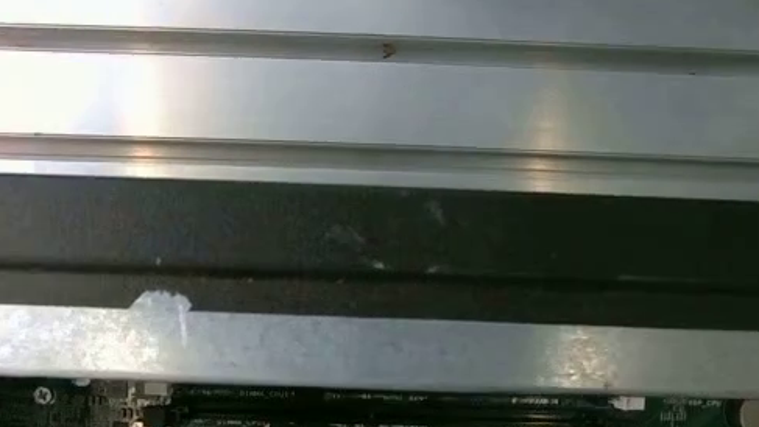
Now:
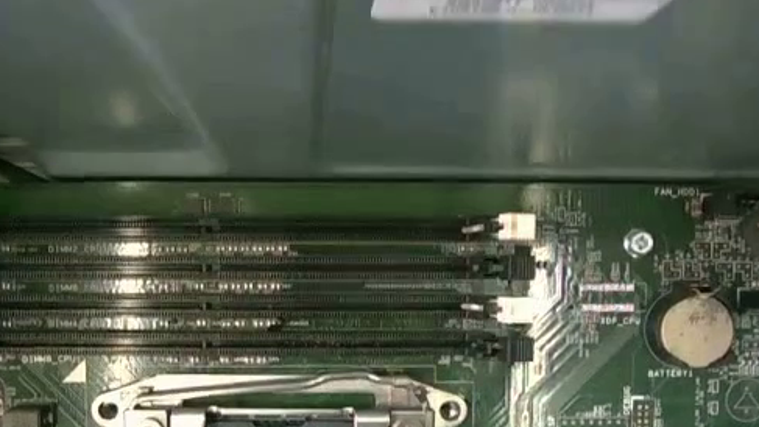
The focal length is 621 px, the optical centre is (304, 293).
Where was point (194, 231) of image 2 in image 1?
hidden
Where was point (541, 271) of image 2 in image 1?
hidden
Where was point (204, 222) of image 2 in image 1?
hidden
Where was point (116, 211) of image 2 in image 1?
hidden
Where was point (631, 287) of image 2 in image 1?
hidden
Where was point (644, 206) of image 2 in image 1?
hidden
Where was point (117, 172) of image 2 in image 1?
hidden
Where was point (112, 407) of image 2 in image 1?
out of view
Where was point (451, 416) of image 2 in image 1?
out of view
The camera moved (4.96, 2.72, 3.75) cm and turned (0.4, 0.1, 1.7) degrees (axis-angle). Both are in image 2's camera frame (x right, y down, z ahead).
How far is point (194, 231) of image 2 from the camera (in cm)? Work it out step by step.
Match in image 1: hidden, so can't triangulate
Estimated depth: about 16.8 cm
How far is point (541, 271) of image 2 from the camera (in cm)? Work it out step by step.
Match in image 1: hidden, so can't triangulate
Estimated depth: about 17.0 cm
